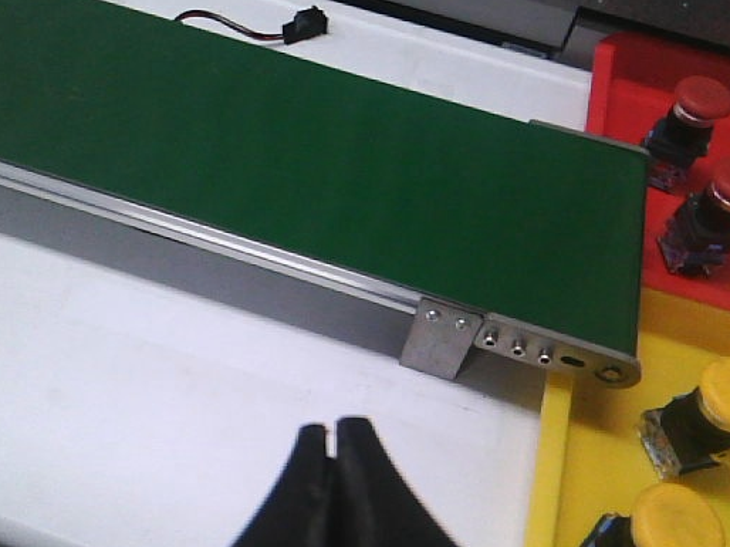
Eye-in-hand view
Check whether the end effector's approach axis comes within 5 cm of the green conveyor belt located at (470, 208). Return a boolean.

false

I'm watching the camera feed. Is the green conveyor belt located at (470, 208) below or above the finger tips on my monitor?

above

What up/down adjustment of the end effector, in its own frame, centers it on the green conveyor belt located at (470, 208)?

down by 2.6 cm

